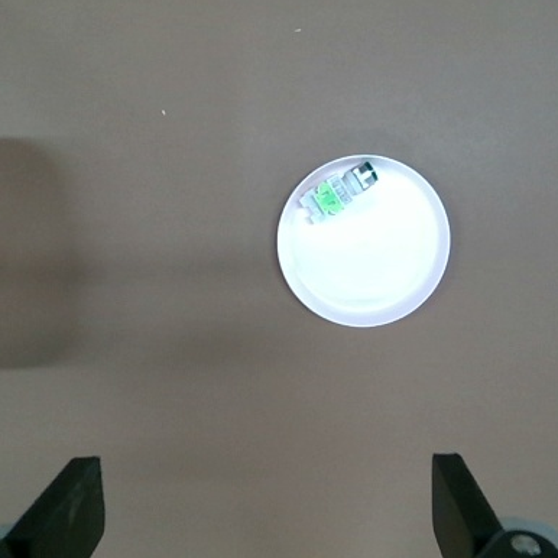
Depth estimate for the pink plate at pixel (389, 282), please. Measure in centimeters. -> 61.6 centimeters.
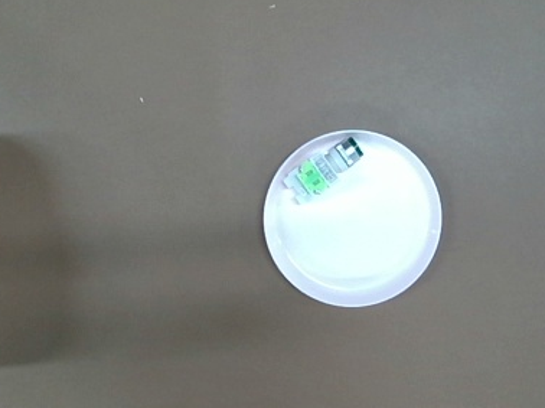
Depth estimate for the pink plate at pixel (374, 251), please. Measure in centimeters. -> 59.6 centimeters.
